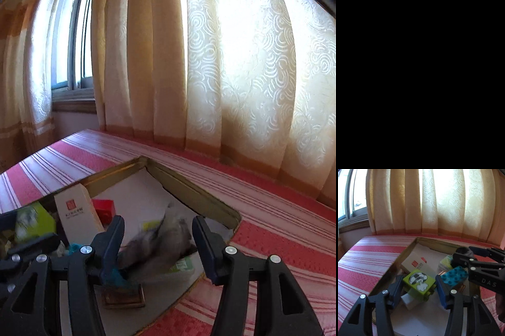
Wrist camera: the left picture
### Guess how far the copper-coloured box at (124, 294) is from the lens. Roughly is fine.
Estimated at 11 cm.

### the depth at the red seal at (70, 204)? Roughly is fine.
Roughly 15 cm from the viewpoint.

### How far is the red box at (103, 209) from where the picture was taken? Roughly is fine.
Depth: 18 cm.

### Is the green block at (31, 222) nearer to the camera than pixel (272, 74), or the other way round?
The green block at (31, 222) is the nearer one.

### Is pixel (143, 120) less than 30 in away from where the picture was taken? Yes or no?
Yes.

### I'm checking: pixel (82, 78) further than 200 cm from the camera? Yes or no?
No.

